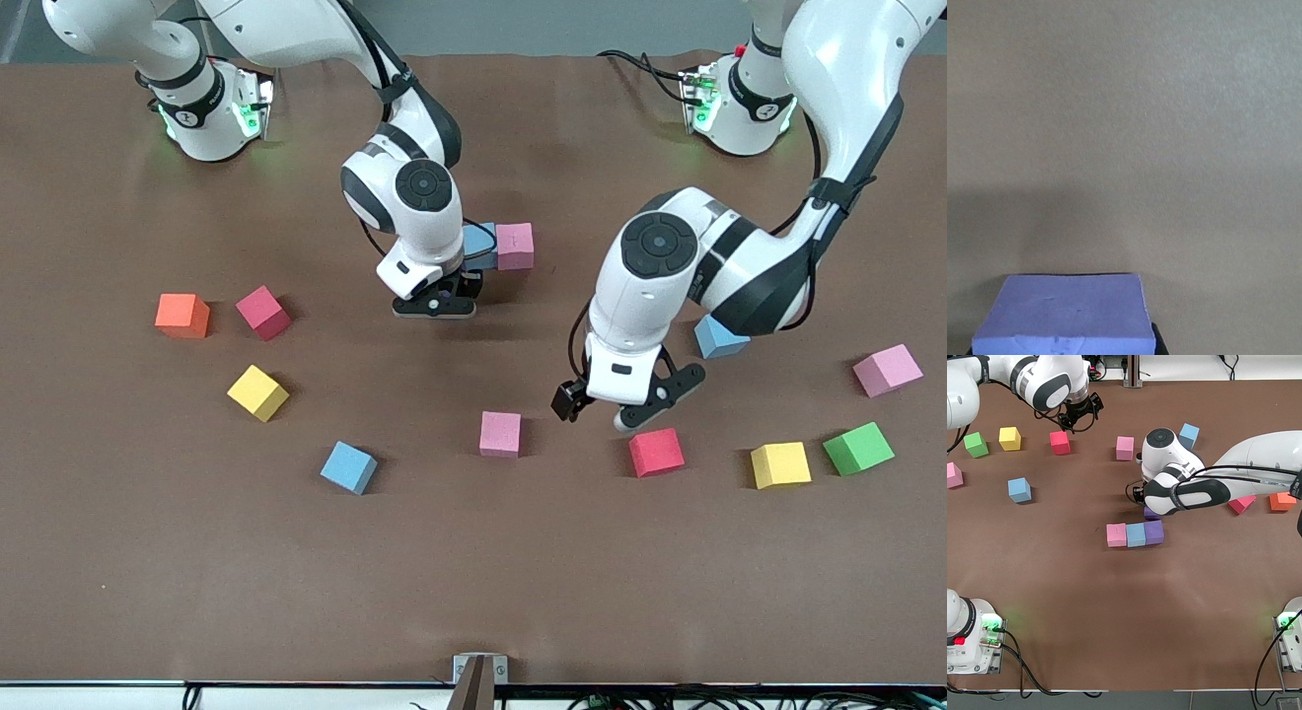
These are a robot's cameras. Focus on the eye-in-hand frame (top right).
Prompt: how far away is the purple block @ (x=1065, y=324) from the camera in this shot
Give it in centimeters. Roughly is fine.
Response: 13 cm

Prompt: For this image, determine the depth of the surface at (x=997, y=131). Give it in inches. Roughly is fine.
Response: 7 in

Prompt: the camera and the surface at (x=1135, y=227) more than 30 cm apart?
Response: No

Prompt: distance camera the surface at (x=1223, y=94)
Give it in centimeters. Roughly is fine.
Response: 18 cm

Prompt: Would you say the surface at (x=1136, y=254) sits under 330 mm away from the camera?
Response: Yes

